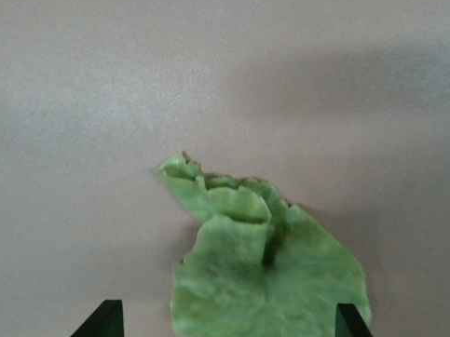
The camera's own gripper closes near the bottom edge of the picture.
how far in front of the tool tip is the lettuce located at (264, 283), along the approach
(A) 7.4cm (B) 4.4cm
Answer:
B
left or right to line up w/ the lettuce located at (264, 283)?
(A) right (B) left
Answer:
A
